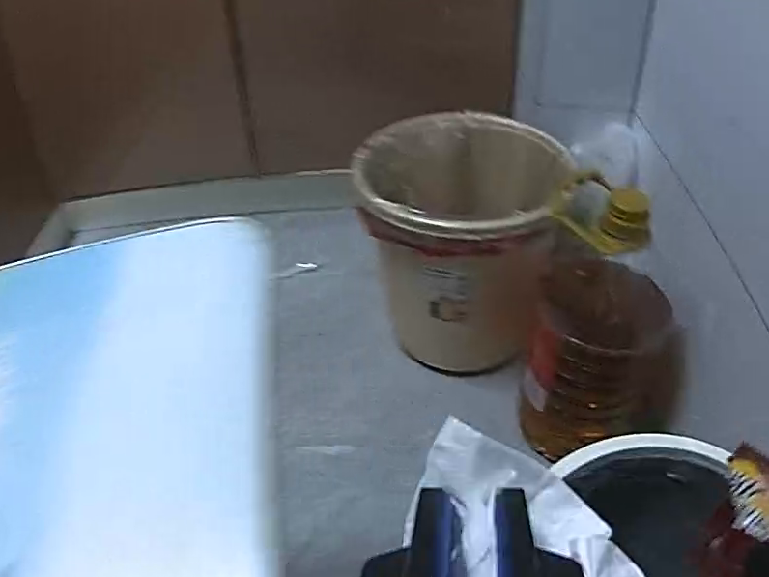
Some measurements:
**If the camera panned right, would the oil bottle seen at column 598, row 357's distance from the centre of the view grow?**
no

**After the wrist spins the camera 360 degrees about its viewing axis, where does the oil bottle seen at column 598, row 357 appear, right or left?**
right

